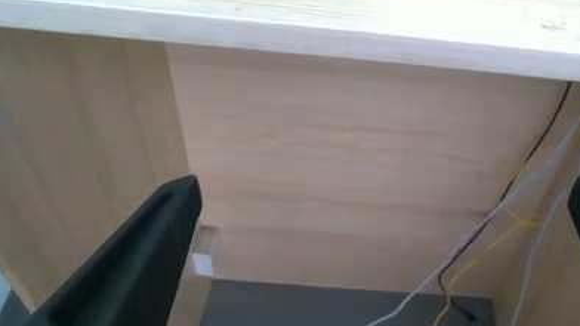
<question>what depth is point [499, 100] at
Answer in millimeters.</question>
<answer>Looks like 805 mm.</answer>
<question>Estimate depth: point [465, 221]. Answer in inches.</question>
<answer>Its depth is about 39.7 in.</answer>
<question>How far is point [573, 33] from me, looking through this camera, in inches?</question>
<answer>The depth is 11.9 in.</answer>
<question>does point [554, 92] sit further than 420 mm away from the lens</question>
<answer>Yes.</answer>
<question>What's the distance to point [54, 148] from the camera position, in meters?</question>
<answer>Estimated at 0.567 m.</answer>
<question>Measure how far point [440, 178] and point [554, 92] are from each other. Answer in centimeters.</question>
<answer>approx 25.7 cm</answer>
